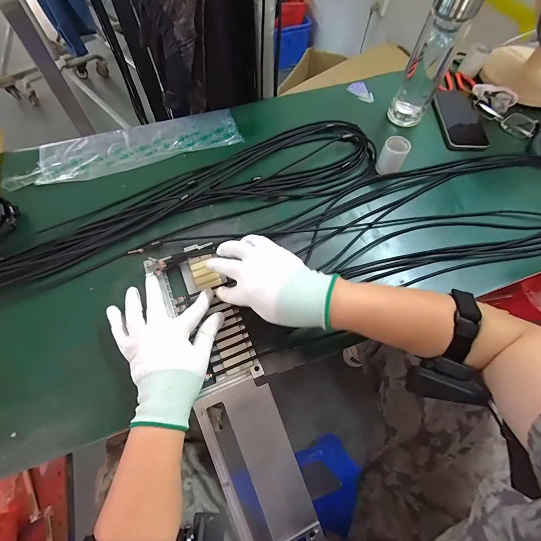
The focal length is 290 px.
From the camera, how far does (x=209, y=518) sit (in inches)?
10.58

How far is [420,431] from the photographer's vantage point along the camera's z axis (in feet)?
1.195

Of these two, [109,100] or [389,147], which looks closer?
[389,147]

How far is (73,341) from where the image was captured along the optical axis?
37.0cm

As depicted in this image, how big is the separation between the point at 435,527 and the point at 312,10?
2.245 meters

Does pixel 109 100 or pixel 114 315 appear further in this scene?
pixel 109 100

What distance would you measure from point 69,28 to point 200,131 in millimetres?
866

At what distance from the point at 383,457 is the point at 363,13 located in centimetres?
180.5

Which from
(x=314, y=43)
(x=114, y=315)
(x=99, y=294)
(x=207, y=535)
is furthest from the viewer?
(x=314, y=43)

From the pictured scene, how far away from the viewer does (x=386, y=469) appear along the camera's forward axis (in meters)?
0.398

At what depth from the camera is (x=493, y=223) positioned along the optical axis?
0.466 metres

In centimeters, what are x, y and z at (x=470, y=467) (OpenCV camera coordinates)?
(23.5, 23.1, 34.1)

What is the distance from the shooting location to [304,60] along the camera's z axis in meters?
1.421

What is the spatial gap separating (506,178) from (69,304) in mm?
705

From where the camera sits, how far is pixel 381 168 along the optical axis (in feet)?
1.618

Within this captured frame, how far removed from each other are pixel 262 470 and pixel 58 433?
8.92 inches

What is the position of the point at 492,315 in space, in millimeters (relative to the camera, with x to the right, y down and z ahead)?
(230, 47, 301)

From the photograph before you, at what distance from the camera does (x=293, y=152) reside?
0.520 meters

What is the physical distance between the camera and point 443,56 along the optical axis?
46.4cm

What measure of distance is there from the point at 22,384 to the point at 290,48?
6.835ft

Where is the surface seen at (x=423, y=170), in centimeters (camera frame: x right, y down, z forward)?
(26.2, -17.0, 49.7)

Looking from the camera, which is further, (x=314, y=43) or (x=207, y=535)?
(x=314, y=43)

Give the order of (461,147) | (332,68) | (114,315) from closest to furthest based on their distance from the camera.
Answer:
1. (114,315)
2. (461,147)
3. (332,68)
